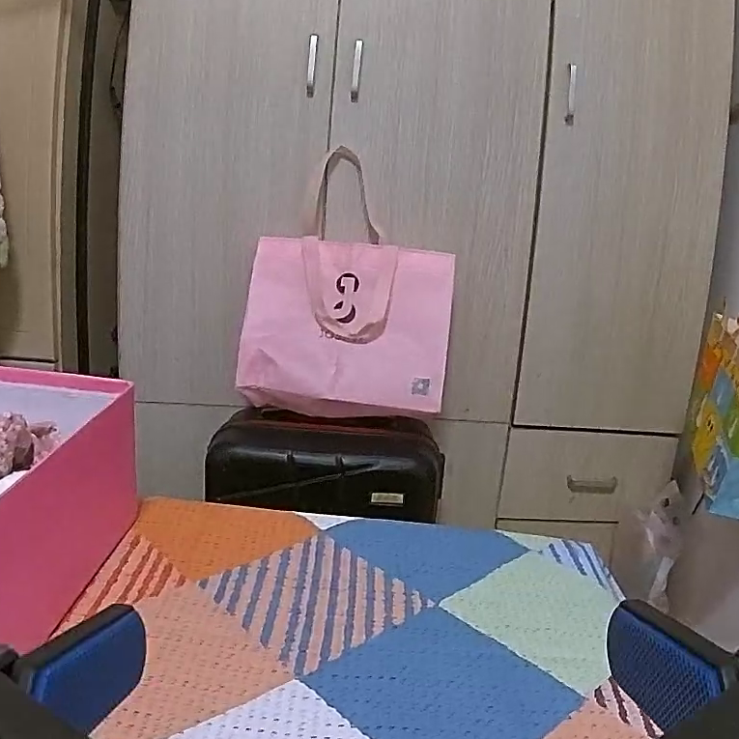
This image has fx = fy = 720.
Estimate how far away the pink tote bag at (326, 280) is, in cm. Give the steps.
Actual size ≈ 31.2 cm
Edges: (252, 272), (452, 295)
Apparent size = √((452 - 252)² + (295 - 272)²) = 201 px
Distance from the camera = focal length × actual size / apparent size = 720 × 31.2 / 201 = 111.8 cm
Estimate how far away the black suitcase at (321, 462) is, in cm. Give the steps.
Actual size ≈ 35.5 cm
Edges: (207, 453), (443, 472)
Apparent size = √((443 - 207)² + (472 - 453)²) = 237 px
Distance from the camera = focal length × actual size / apparent size = 720 × 35.5 / 237 = 107.8 cm
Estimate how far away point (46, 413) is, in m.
0.511
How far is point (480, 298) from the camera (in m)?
1.196
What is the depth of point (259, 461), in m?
1.053
